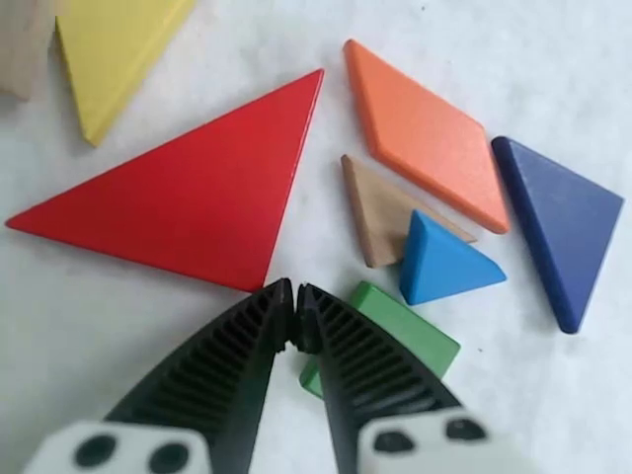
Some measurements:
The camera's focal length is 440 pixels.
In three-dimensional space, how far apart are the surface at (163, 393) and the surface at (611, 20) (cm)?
17.5
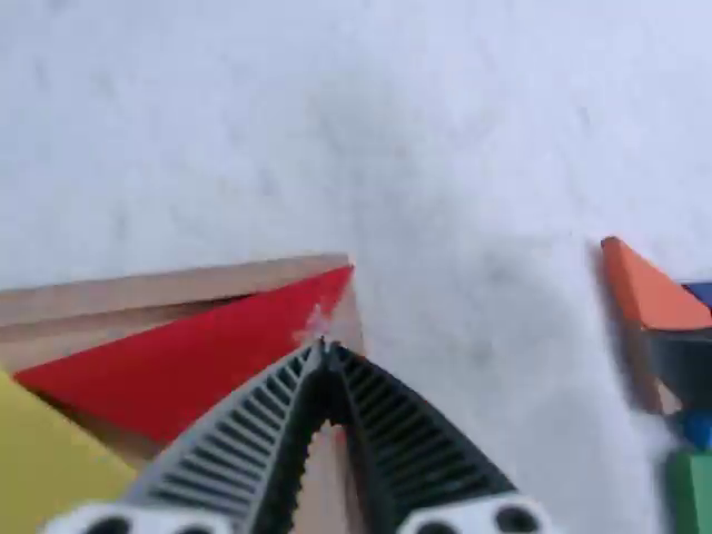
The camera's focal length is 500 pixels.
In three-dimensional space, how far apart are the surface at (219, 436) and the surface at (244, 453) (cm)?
0.6
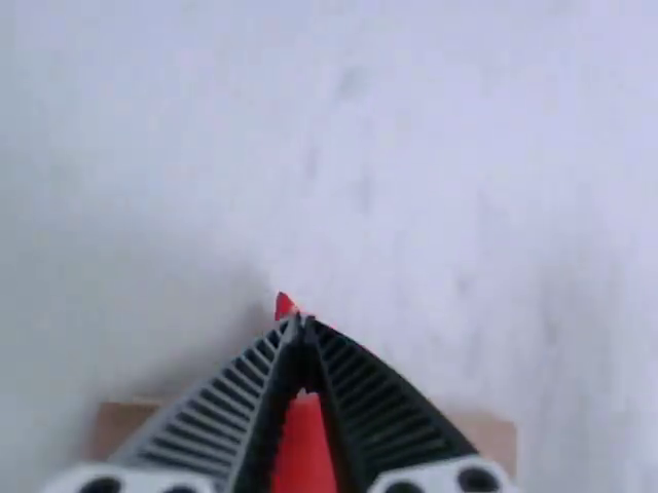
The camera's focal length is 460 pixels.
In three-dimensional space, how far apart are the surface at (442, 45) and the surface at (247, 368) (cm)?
12.1
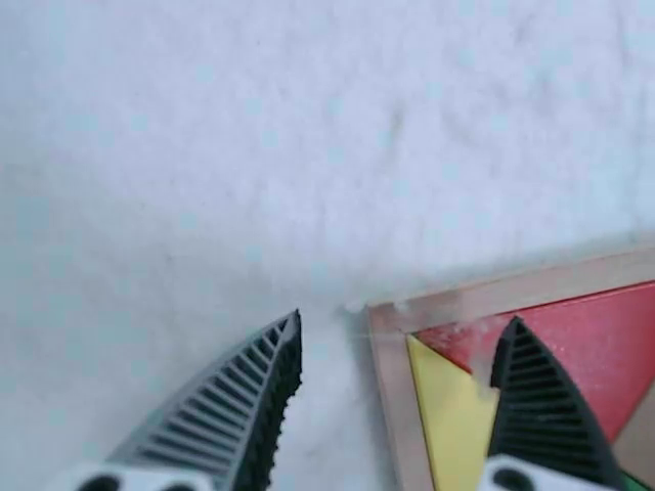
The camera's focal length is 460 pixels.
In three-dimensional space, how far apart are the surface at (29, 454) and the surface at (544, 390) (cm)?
13.6
